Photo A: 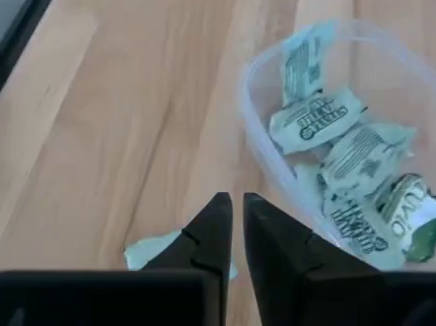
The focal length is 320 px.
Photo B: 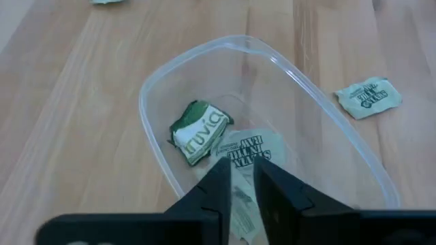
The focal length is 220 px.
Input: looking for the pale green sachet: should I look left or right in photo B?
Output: right
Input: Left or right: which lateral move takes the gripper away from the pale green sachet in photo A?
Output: left
